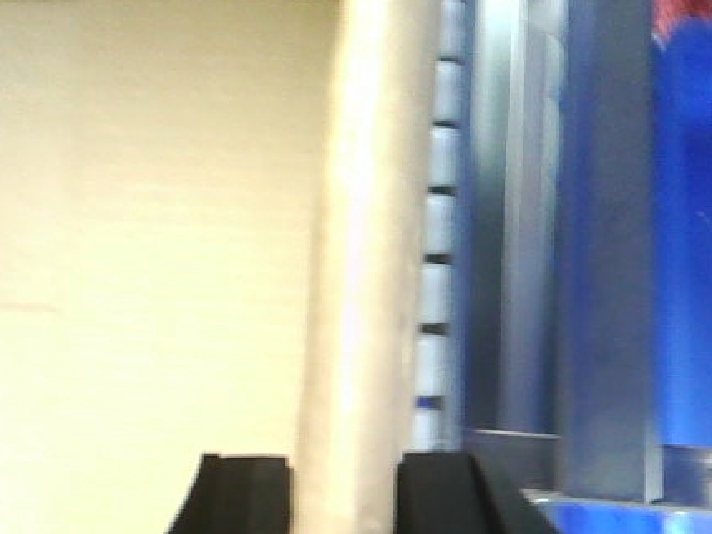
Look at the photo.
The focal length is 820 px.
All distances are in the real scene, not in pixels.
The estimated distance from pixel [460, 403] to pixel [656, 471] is 3.5 inches.
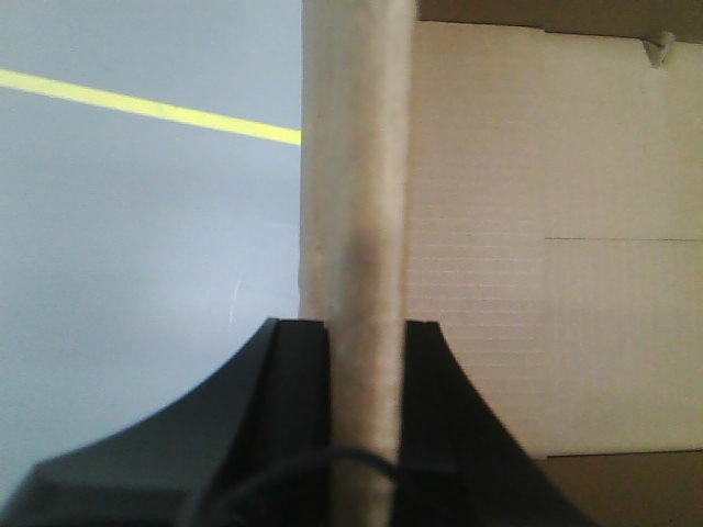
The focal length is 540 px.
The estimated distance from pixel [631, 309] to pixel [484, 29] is 7.5 inches.
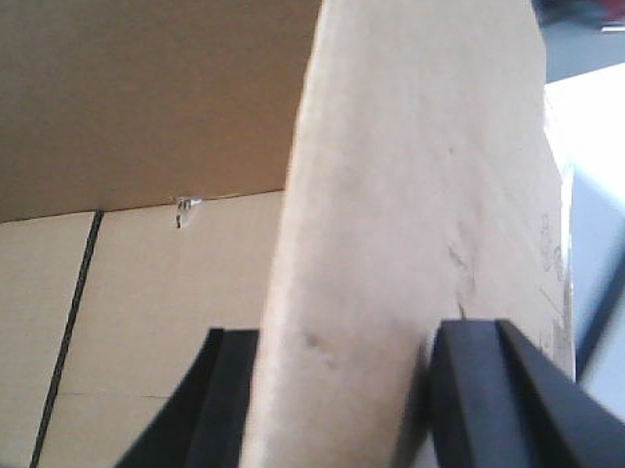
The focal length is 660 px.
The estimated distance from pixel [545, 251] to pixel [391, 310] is 5.7 inches.
